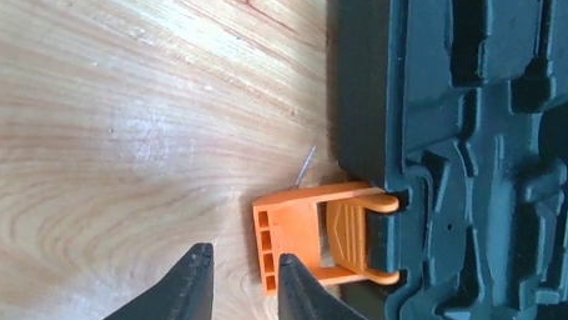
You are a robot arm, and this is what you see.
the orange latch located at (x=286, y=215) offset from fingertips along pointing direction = 2.6 centimeters
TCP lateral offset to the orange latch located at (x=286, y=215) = 1.4 centimeters to the right
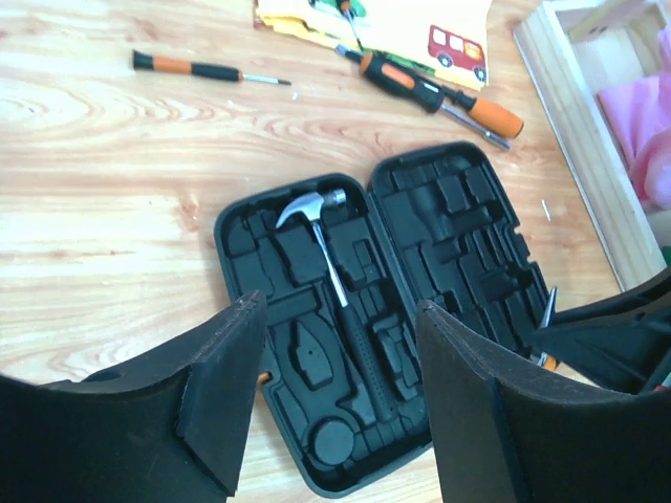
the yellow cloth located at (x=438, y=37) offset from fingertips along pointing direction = 43.0 centimeters
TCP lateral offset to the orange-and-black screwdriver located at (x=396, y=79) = 5.0 centimeters to the right
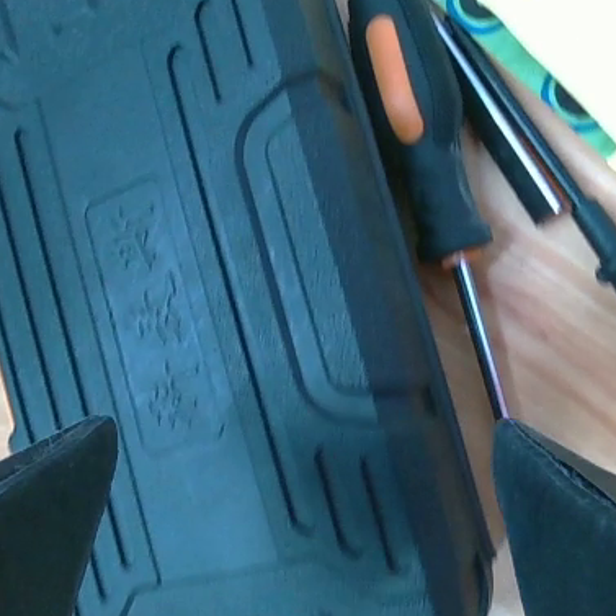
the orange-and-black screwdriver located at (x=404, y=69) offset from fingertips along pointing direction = 11.3 centimeters
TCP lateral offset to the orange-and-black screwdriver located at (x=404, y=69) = 3.0 centimeters to the right
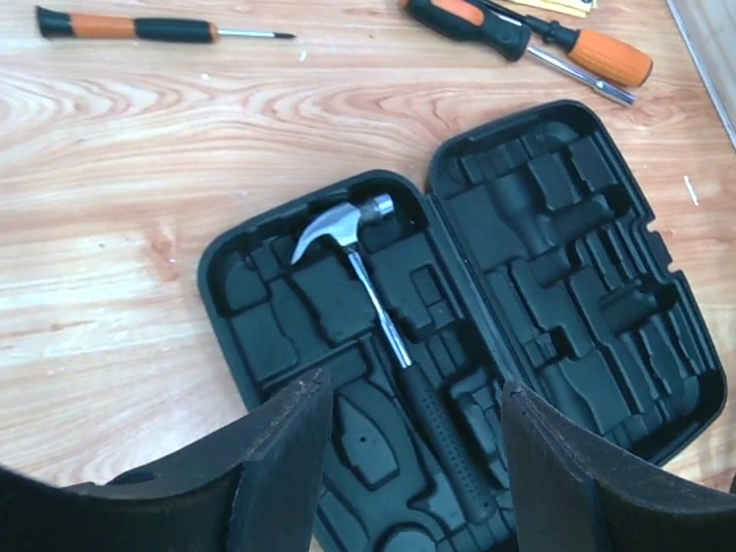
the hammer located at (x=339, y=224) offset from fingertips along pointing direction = 15.9 centimeters
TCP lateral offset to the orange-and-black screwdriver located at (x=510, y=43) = 6.1 centimeters to the right
